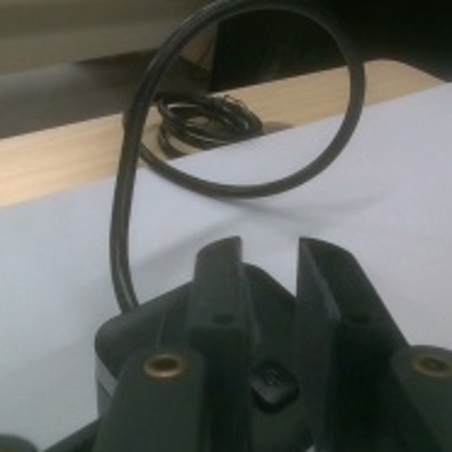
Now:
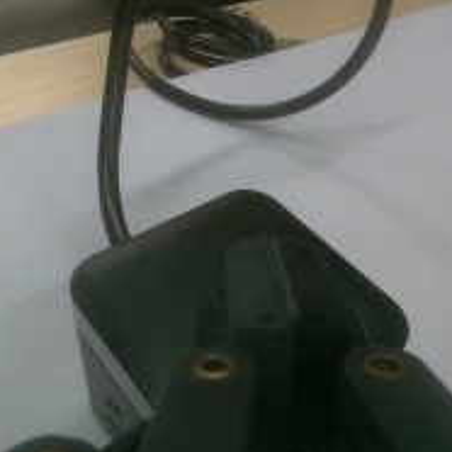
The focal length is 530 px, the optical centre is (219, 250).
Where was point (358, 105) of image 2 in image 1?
[338, 184]
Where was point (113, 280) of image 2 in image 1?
[131, 341]
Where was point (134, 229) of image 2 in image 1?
[142, 297]
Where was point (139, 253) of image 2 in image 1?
[152, 318]
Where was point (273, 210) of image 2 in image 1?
[263, 281]
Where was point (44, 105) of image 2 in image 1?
[55, 182]
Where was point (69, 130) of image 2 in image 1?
[80, 206]
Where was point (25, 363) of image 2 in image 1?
[42, 417]
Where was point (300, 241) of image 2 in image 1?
[286, 308]
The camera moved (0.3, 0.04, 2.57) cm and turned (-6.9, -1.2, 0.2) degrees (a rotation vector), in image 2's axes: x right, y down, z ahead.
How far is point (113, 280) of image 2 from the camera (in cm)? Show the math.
In image 1: (131, 341)
Lens distortion: small
Corrected for the turn = (131, 341) rotated by (6.9, 1.2, -0.2) degrees = (144, 276)
Disparity in x = 144 - 113 = 31 px
Pixels from centre = 144 - 219 = -75 px
Depth = (focal length * move right - pixels from centre * move ahead) / disparity = (530 * 0.3 - (-75) * 2.57) / 31 = (159 - (-192.75)) / 31 = 351.75 / 31 = 11.3 cm
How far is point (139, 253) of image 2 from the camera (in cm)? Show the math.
In image 1: (152, 318)
Lens distortion: small
Corrected for the turn = (152, 318) rotated by (6.9, 1.2, -0.2) degrees = (164, 254)
Disparity in x = 164 - 139 = 25 px
Pixels from centre = 164 - 219 = -55 px
Depth = (focal length * move right - pixels from centre * move ahead) / disparity = (530 * 0.3 - (-55) * 2.57) / 25 = (159 - (-141.35)) / 25 = 300.35 / 25 = 12.0 cm
